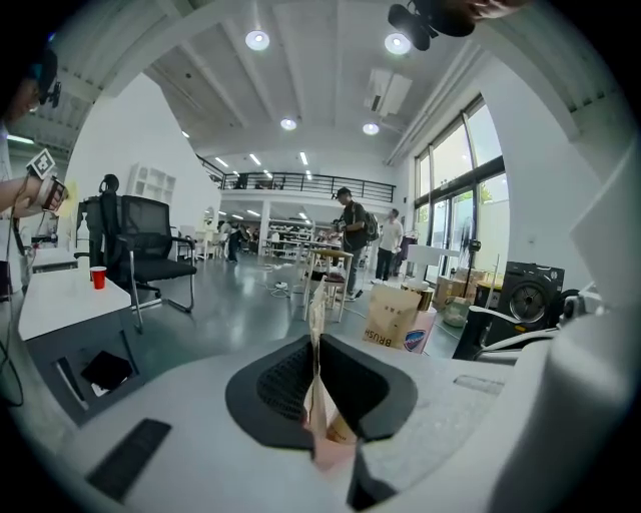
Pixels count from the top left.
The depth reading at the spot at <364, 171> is 542 centimetres.
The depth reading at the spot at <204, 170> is 319 centimetres.
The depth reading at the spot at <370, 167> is 535 centimetres.
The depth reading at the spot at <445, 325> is 144 centimetres.
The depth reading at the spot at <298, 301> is 184 centimetres.
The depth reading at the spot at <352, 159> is 537 centimetres.
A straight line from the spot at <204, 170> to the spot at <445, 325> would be 590 centimetres long.
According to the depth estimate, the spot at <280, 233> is 565 centimetres from the camera.
